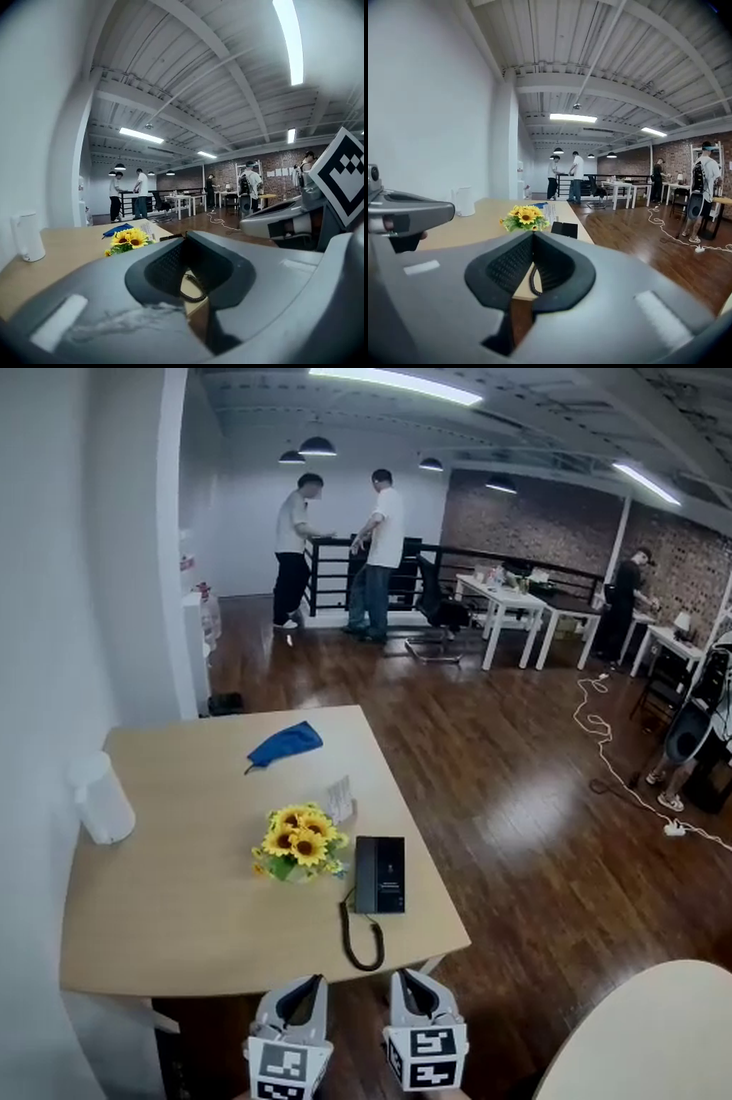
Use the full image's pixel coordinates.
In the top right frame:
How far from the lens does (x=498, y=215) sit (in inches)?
28.79

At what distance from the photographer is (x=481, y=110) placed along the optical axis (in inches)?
38.00

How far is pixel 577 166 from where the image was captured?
10.807 ft

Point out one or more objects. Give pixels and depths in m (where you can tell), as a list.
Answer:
- cord (531, 281)
- telephone (565, 230): 0.459 m

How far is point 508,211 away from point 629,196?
11.227 feet

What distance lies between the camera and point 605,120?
135.52 inches

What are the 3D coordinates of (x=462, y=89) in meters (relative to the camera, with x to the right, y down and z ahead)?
(-0.776, -0.851, 0.581)

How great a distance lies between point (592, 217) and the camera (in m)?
2.46

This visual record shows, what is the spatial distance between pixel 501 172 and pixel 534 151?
3.94 metres

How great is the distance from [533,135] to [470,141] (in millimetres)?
4282

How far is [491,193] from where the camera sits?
1.37 metres

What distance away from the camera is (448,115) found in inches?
20.35

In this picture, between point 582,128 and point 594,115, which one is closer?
point 594,115

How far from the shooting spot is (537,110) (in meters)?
2.85

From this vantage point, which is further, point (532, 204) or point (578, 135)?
point (578, 135)

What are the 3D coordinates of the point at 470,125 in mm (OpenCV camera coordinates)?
(-796, -581, 829)

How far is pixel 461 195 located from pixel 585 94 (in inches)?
121.70

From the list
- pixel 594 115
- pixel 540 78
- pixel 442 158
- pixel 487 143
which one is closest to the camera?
pixel 442 158
